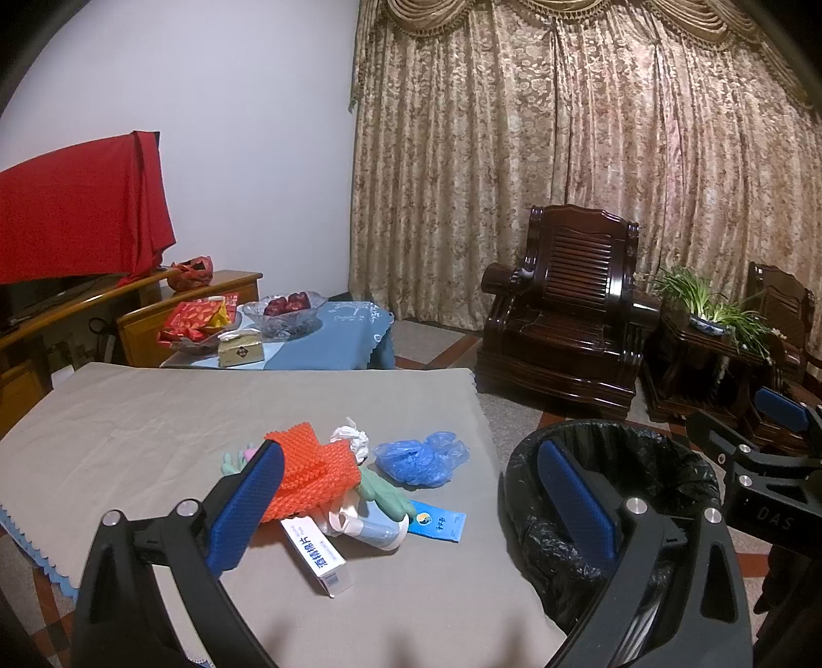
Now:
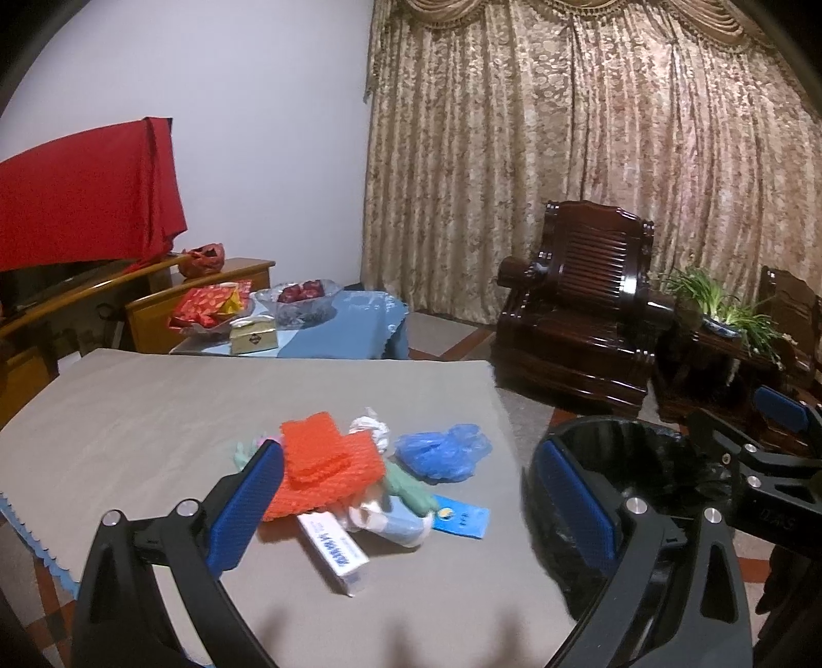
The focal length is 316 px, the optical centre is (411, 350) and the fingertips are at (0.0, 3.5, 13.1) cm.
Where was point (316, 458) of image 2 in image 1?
[296, 466]
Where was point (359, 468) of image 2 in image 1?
[336, 475]
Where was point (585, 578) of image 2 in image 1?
[563, 580]
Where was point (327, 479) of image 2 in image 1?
[306, 486]
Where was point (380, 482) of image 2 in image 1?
[356, 488]
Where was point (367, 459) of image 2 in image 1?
[343, 467]
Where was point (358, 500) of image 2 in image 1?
[336, 505]
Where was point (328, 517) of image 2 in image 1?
[308, 522]
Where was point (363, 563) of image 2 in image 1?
[340, 565]
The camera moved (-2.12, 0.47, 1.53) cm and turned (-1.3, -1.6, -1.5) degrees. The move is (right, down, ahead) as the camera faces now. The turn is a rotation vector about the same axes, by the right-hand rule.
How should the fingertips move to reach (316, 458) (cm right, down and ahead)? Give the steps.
Same point in image 1: (296, 466)
Lens distortion: too large to triangulate
Depth by eye ≈ 28.3 cm
Right of the camera ≈ -9.1 cm
Down from the camera ≈ 10.5 cm
Offset = (right, down, depth) - fingertips = (-9.1, 10.5, 28.3) - (0.0, 3.5, 13.1) = (-9.1, 7.0, 15.2) cm
Between the fingers? no
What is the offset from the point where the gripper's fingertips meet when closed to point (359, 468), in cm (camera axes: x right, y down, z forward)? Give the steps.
Same point in image 1: (336, 475)
Lens distortion: too large to triangulate
Depth by eye ≈ 28.0 cm
Right of the camera ≈ -4.8 cm
Down from the camera ≈ 11.1 cm
Offset = (right, down, depth) - fingertips = (-4.8, 11.1, 28.0) - (0.0, 3.5, 13.1) = (-4.8, 7.6, 14.9) cm
Between the fingers? no
